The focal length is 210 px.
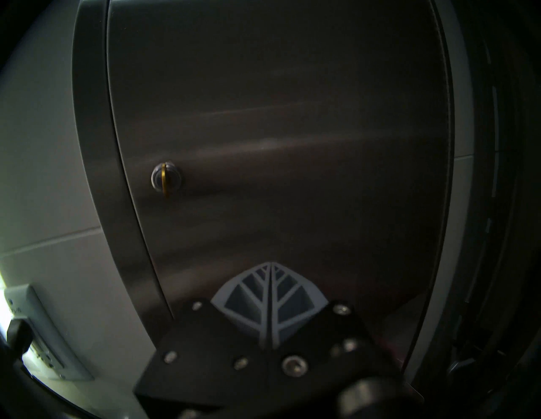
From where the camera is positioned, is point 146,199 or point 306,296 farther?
point 146,199

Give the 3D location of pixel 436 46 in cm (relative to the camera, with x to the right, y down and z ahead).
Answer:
(23.0, -22.7, 21.1)

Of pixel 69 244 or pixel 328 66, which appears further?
pixel 328 66

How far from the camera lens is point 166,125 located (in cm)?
12.9

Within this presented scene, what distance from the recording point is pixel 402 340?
35.2 centimetres

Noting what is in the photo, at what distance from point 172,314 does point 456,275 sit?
56.1cm

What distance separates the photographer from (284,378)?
0.162 ft

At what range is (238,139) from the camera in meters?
0.15

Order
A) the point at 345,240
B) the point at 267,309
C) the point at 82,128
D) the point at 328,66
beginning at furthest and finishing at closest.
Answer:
the point at 345,240 → the point at 328,66 → the point at 82,128 → the point at 267,309

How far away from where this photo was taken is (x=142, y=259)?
14.4 centimetres

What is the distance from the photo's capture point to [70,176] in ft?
0.38

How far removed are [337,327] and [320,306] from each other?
0.02m

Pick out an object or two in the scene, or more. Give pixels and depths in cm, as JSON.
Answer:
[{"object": "round silver lock cylinder", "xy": [166, 178], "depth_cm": 13.6}]

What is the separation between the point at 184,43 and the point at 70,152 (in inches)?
4.16

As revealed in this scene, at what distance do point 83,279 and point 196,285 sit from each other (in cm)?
8.9

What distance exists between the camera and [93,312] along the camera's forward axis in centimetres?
13.9

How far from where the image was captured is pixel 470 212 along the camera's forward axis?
1.156ft

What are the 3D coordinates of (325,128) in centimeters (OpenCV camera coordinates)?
(4.9, -7.2, 17.4)
